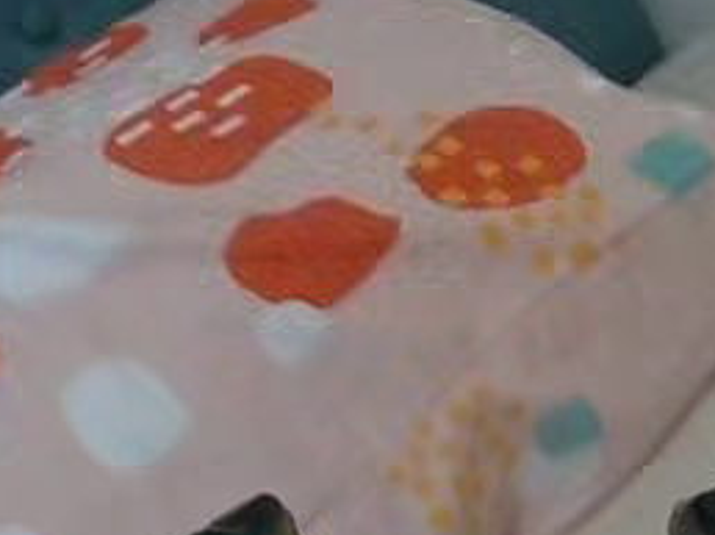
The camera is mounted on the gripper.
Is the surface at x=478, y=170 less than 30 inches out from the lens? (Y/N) Y
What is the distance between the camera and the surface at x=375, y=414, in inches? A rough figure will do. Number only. 16
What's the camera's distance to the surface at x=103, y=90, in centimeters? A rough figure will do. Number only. 53
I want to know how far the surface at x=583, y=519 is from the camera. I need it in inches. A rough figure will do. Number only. 17
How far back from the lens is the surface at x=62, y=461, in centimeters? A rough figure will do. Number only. 38
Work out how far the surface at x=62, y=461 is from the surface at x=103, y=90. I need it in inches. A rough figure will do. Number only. 8
